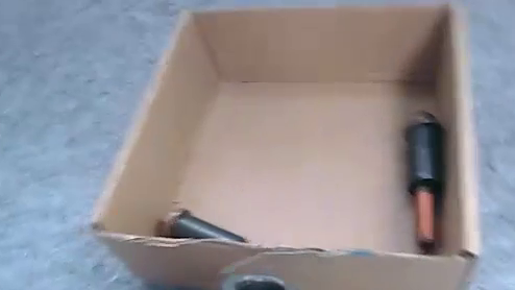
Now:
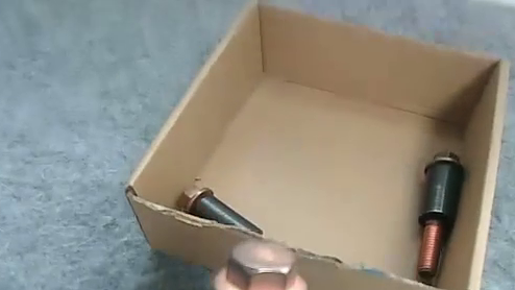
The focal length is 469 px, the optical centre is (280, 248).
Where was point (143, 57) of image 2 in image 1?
[104, 96]
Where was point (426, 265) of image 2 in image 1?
[424, 235]
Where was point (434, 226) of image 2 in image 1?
[423, 193]
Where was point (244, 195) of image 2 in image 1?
[225, 207]
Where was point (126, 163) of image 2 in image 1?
hidden
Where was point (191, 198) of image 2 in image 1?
[167, 222]
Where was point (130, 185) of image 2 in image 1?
[97, 222]
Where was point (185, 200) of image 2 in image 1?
[161, 225]
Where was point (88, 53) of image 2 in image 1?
[50, 105]
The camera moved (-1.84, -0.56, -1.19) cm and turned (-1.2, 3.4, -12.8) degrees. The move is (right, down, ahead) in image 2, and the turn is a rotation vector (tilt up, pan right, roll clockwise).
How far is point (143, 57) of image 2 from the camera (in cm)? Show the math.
Same point in image 1: (104, 96)
Lens distortion: small
Corrected for the turn = (104, 96) rotated by (1.2, -3.4, 12.8) degrees = (111, 42)
Disparity in x = 111 − 143 = -32 px
Pixels from centre = 111 − 280 = -169 px
Depth = (focal length × move right − pixels from centre × move ahead) ÷ disparity = (469 × (-1.84) − (-169) × (-1.19)) ÷ (-32) = (-862.96 − 201.11) ÷ (-32) = -1064.07 ÷ (-32) = 33.3 cm
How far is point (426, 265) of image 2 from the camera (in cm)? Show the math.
Same point in image 1: (424, 235)
Lens distortion: small
Corrected for the turn = (424, 235) rotated by (1.2, -3.4, 12.8) degrees = (395, 254)
Disparity in x = 395 − 426 = -31 px
Pixels from centre = 395 − 280 = 115 px
Depth = (focal length × move right − pixels from centre × move ahead) ÷ disparity = (469 × (-1.84) − 115 × (-1.19)) ÷ (-31) = (-862.96 − (-136.85)) ÷ (-31) = -726.11 ÷ (-31) = 23.4 cm
